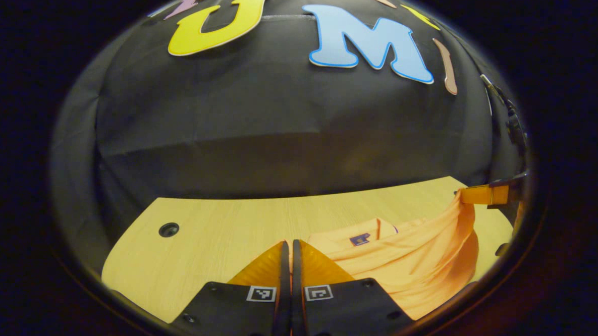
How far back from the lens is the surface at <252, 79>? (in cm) 30 cm.
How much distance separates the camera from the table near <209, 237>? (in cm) 26 cm.
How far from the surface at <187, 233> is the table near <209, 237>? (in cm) 6 cm.
